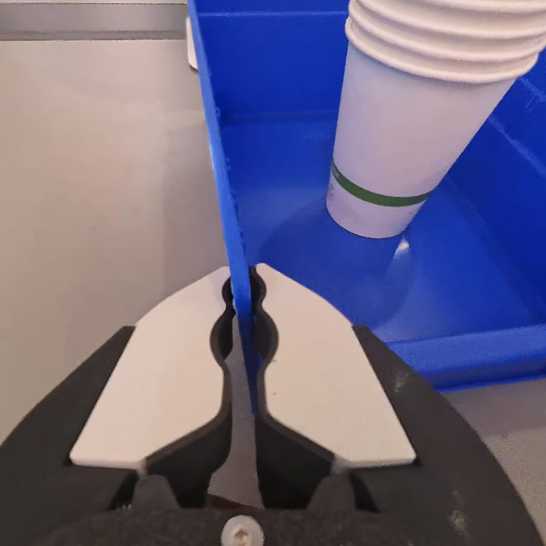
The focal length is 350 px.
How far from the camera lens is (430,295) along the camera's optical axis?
0.757ft

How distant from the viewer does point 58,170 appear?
0.897 ft

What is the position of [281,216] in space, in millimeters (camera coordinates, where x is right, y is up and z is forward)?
(4, 39, 259)

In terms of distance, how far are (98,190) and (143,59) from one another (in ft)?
0.727

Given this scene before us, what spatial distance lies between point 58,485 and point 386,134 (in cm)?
19.6

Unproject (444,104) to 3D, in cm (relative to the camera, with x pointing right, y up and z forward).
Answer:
(7.6, 7.5, 17.2)

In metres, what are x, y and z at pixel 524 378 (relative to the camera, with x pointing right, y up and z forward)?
(0.116, -0.050, 0.171)

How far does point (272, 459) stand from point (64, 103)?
15.11 inches

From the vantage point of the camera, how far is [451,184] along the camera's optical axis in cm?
30.1

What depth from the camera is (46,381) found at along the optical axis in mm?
171

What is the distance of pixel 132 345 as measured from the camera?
0.279 ft

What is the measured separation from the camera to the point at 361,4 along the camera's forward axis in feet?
0.540

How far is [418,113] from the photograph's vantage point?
0.177m

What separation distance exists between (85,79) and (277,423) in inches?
16.53

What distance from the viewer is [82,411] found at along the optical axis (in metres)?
0.067

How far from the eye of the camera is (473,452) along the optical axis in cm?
6.5
